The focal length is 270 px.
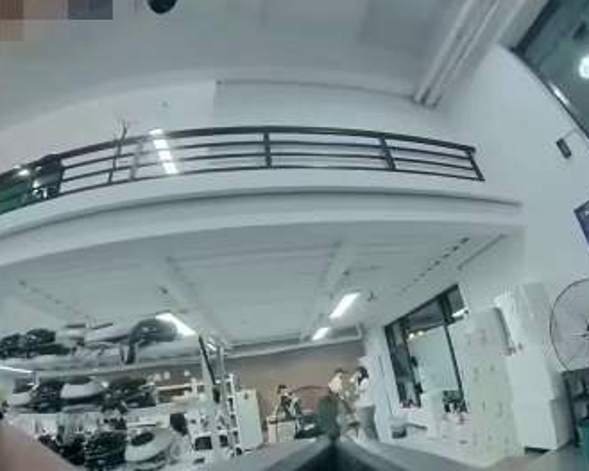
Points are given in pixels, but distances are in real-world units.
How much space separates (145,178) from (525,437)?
4.762 m

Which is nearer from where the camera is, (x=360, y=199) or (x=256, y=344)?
(x=360, y=199)

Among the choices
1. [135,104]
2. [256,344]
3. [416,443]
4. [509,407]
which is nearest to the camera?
[509,407]

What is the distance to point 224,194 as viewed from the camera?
2275 mm

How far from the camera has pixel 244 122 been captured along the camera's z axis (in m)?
3.374

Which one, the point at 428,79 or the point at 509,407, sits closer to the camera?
the point at 509,407

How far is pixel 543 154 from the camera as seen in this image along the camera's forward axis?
2353 millimetres

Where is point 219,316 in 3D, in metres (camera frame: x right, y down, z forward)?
(-1.390, 1.410, 4.720)

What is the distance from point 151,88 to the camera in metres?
3.679

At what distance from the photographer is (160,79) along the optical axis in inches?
141.81

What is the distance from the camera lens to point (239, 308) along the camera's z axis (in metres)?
4.535

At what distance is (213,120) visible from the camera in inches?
132.62

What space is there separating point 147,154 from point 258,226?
1578 millimetres

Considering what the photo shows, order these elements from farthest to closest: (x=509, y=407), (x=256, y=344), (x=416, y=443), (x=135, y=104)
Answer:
(x=256, y=344) > (x=135, y=104) > (x=416, y=443) > (x=509, y=407)

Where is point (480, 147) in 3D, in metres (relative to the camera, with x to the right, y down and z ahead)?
(2.535, -1.362, 3.324)

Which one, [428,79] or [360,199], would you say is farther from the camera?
[428,79]

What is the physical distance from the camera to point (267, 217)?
2230mm

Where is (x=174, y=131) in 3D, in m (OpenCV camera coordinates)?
(-1.315, -1.169, 2.954)

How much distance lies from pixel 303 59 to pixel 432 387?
6330mm

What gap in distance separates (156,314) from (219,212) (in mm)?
2673

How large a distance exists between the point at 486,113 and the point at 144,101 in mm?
5704

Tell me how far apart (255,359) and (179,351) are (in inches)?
195.53

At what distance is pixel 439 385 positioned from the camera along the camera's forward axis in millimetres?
4272
